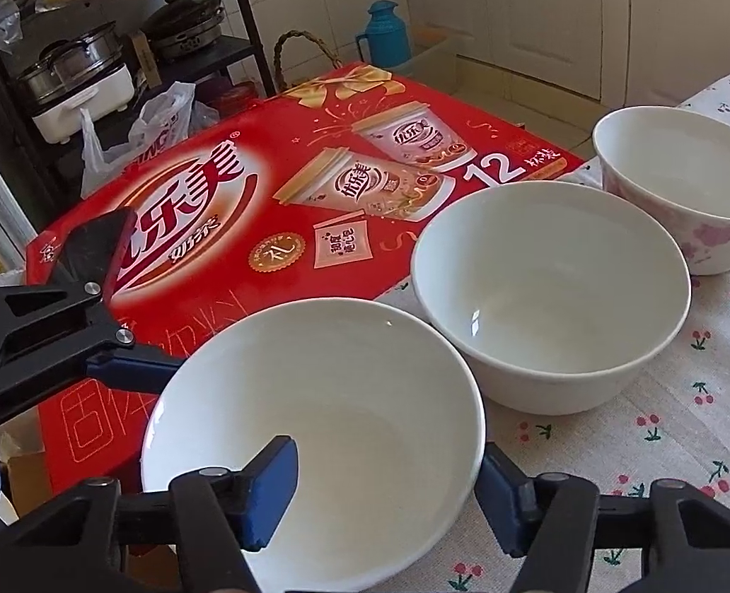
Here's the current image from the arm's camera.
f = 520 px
Prompt: At what distance from the camera does the spot at (432, 203) appear?
[A] 174.1 cm [B] 102.9 cm [C] 36.0 cm [D] 60.8 cm
Response: [C]

Prompt: Is the spot at (205, 329) farther from the camera than the spot at (277, 63)?
[A] Yes [B] No
Response: [B]

Prompt: Figure out whether the spot at (308, 153) or the spot at (638, 76) is nearer the camera.
[A] the spot at (308, 153) [B] the spot at (638, 76)
Response: [A]

Prompt: What's the camera's distance to the spot at (473, 455)?
[A] 24.5 cm [B] 45.6 cm [C] 13.2 cm
Response: [C]

Prompt: I want to know how far the spot at (49, 526) is from the camera.
[A] 25.5 cm [B] 13.5 cm [C] 7.1 cm
Response: [C]

Prompt: How far do you reckon the spot at (432, 203) is from the spot at (308, 153)?
[A] 14.0 cm [B] 7.2 cm
Response: [A]

Prompt: Please compute the straight-line distance between the spot at (638, 76) and the spot at (277, 63).
[A] 102.8 cm [B] 236.9 cm [C] 156.0 cm [D] 67.7 cm
Response: [A]

Prompt: Roughly how far is the spot at (473, 455) from the spot at (205, 329) in the actual scene?
[A] 22.5 cm [B] 13.6 cm [C] 8.2 cm [D] 37.4 cm
Response: [A]

